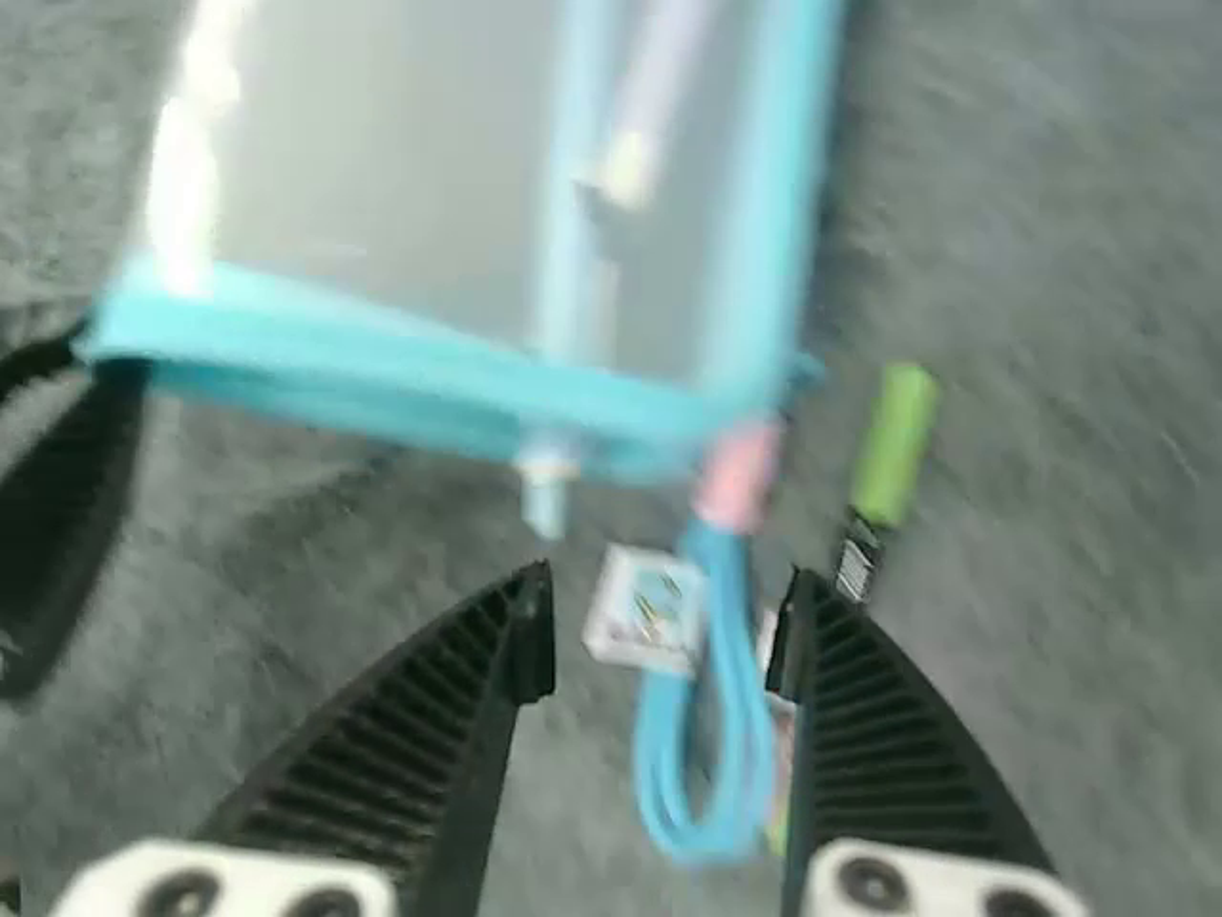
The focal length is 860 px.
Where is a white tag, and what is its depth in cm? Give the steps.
Position in the image: (646, 612)
Edge pixels: (638, 665), (658, 552)
Apparent size = √((658 - 638)² + (665 - 552)²) = 115 px
Actual size ≈ 3.2 cm
Distance from the camera = focal length · actual size / apparent size = 860 · 3.2 / 115 = 23.9 cm
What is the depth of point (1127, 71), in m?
0.223
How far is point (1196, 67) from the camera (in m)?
0.223
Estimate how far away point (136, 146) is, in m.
0.216
